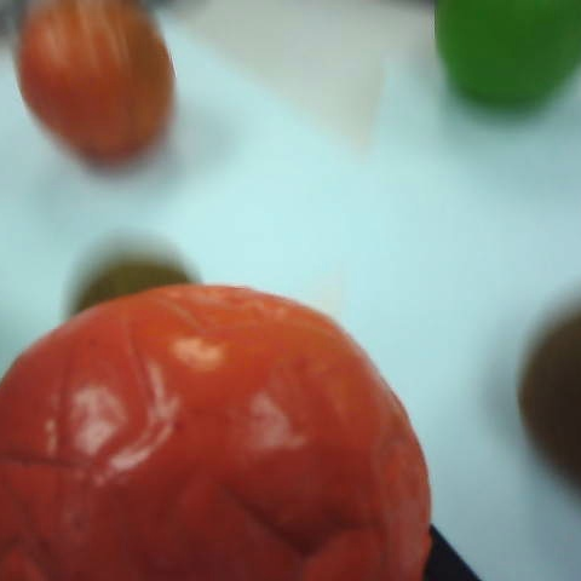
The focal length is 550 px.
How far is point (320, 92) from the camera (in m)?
0.33
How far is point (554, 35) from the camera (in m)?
0.25
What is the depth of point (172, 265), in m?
0.18
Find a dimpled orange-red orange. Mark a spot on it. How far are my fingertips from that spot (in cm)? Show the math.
Where the fingertips would meet: at (200, 502), depth ≈ 9.6 cm
Dimpled orange-red orange: at (95, 65), depth ≈ 25.3 cm
Forward = object depth - fingertip depth = 25.3 - 9.6 = 15.7 cm
Right of the fingertips ≈ -6.3 cm
Down from the fingertips ≈ -13.9 cm
Total distance = √(forward² + right² + down²) = √(15.7² + (-6.3)² + (-13.9)²) = 21.9 cm
